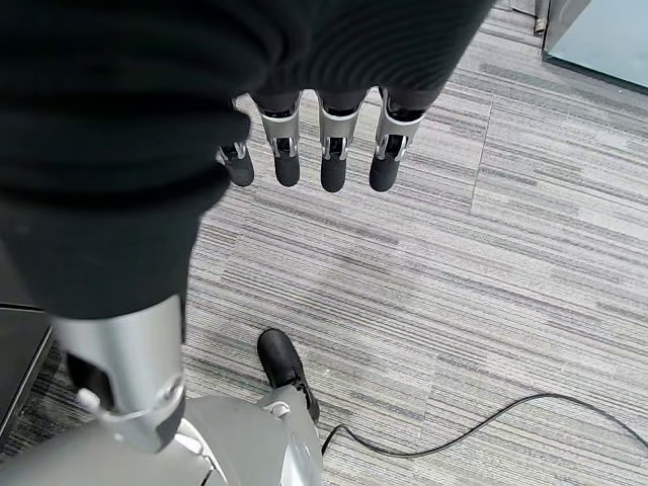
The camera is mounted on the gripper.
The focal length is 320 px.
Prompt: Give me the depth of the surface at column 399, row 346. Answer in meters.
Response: 0.606 meters, roughly.

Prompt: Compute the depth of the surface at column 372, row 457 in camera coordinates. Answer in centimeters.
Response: Approximately 55.9 centimeters.

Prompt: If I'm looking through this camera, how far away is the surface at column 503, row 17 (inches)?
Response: It's about 32.1 inches away.

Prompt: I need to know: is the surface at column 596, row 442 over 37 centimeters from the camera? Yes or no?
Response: Yes

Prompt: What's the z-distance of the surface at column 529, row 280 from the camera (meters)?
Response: Maybe 0.636 meters.

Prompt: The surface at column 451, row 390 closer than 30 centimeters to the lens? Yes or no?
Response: No

